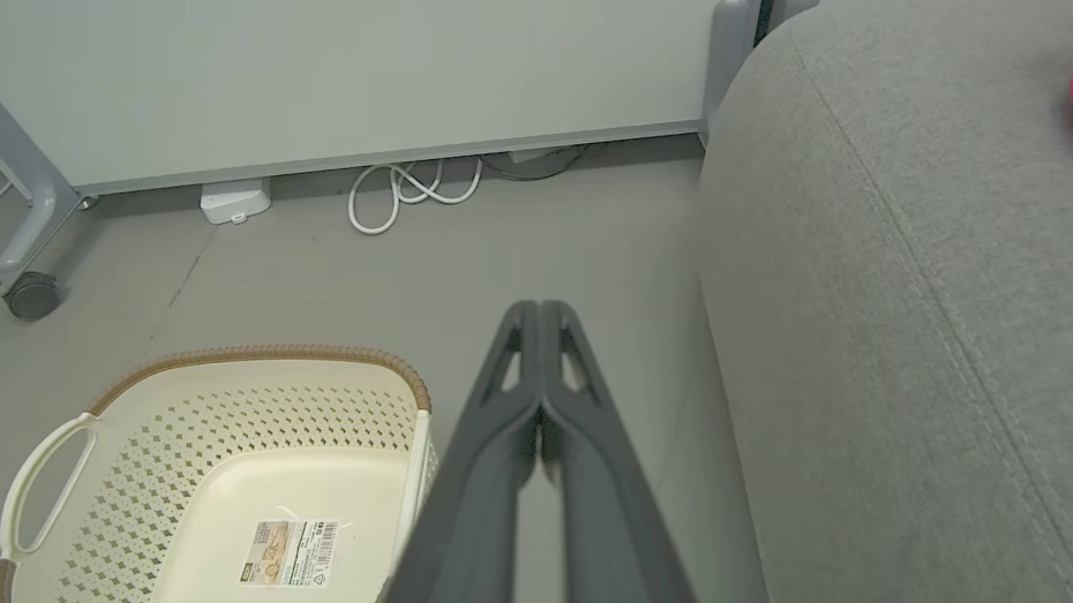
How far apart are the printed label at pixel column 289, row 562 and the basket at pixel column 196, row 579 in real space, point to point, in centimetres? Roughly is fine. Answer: Best guess: 8 cm.
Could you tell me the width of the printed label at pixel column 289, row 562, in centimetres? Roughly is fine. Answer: My estimate is 6 cm.
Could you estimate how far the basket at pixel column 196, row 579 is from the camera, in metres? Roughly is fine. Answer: Roughly 0.49 m from the viewpoint.
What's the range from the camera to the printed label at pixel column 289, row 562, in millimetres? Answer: Roughly 492 mm from the viewpoint.
